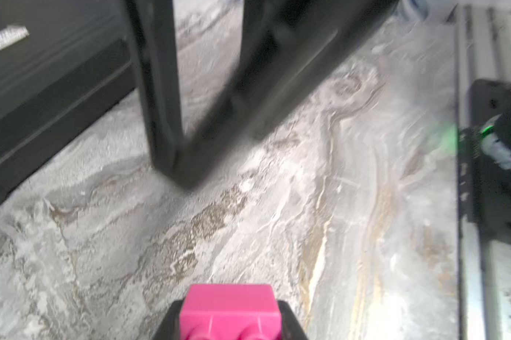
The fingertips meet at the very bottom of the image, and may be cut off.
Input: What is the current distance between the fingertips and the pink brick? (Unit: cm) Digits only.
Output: 2.8
